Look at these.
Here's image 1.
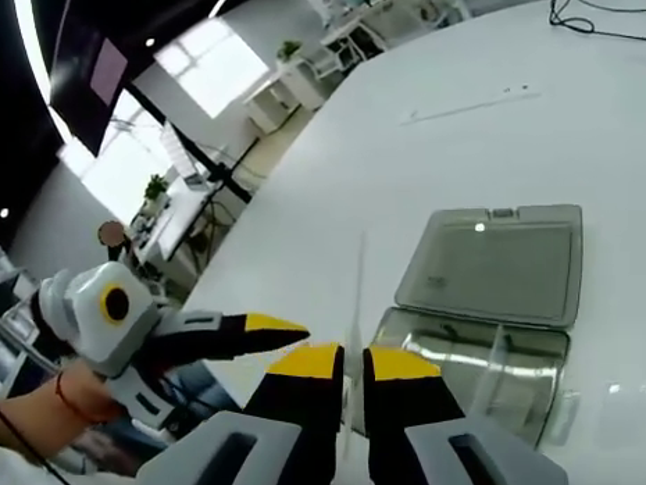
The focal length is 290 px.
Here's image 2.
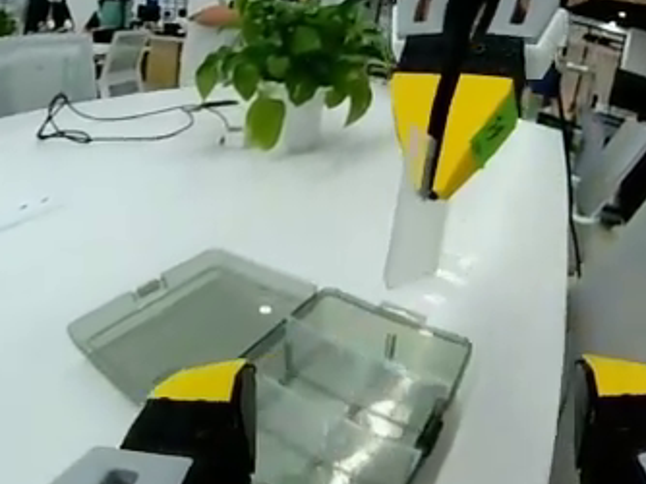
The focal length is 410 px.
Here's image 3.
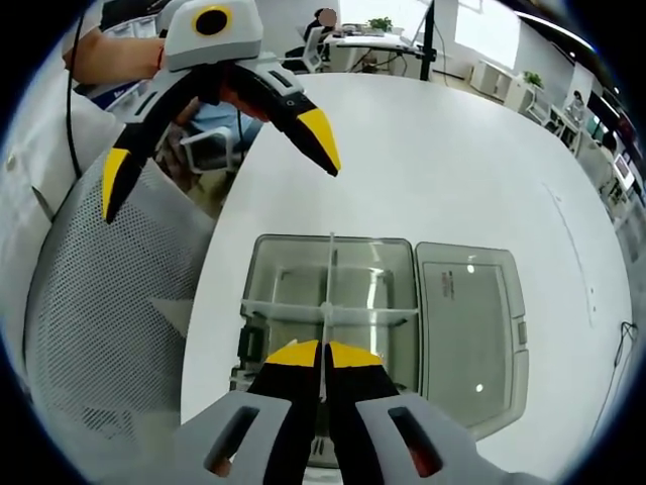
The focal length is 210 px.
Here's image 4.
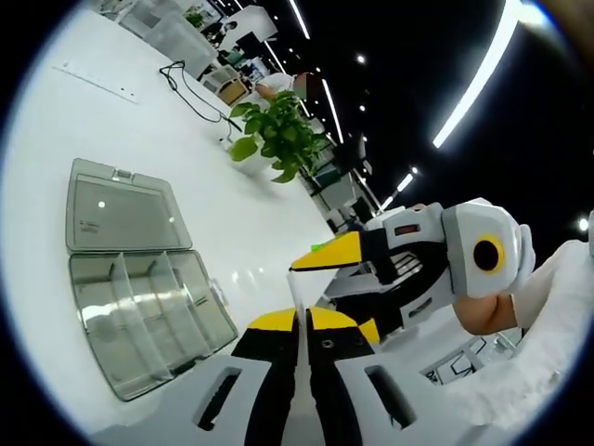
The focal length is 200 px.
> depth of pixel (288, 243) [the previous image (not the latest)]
15.7 centimetres.
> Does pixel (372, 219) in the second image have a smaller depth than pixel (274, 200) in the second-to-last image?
No.
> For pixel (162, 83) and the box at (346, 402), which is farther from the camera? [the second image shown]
Pixel (162, 83).
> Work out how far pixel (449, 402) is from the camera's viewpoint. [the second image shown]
21.0 centimetres.
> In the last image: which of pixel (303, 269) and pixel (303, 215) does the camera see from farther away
Pixel (303, 215).
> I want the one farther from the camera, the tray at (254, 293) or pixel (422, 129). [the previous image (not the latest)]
Pixel (422, 129).
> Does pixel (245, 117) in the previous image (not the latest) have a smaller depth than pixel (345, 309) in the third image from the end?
No.
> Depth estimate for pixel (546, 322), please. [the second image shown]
34.3 centimetres.
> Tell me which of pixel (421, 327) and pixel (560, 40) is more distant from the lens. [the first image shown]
Pixel (560, 40).
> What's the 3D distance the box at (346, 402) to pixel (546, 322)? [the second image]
21.4 centimetres.
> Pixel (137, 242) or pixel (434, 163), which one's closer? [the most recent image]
Pixel (137, 242).
